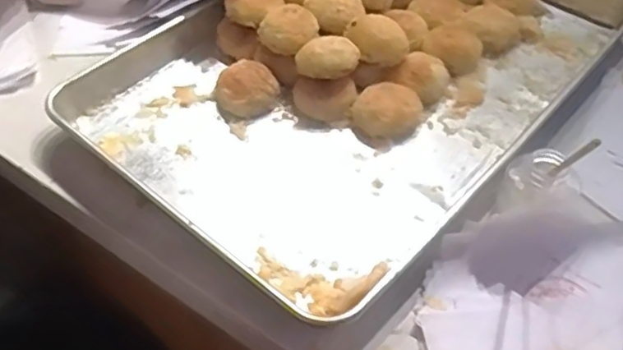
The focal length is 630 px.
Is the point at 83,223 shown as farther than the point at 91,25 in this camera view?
No

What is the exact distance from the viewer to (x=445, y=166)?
0.639 meters

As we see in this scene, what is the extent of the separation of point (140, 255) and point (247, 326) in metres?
0.137

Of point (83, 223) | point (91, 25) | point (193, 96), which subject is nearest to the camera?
point (83, 223)

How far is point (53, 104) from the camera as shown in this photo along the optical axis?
652mm

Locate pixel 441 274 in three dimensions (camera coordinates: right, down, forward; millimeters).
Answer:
(113, 86, 550)

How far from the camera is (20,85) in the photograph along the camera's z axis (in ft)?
2.375

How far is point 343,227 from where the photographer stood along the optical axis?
1.931ft

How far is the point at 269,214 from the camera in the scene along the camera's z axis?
1.969ft

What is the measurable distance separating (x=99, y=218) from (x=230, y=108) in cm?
17.6

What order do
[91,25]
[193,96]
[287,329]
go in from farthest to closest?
[91,25]
[193,96]
[287,329]

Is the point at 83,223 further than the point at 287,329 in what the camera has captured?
Yes

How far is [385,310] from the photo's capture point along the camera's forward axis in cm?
54.1

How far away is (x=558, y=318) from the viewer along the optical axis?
535 mm

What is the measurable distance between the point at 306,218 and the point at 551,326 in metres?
0.233

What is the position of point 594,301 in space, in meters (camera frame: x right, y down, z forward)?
(0.244, 0.109, 0.546)

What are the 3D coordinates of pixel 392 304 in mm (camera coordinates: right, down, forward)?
(69, 111, 543)

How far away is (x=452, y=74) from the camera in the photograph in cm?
72.2

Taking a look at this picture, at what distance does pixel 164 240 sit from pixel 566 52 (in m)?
0.511

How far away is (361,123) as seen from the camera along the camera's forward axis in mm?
673

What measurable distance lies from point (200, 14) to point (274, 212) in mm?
281

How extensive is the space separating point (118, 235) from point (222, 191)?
0.362 ft

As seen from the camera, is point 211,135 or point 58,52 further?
point 58,52
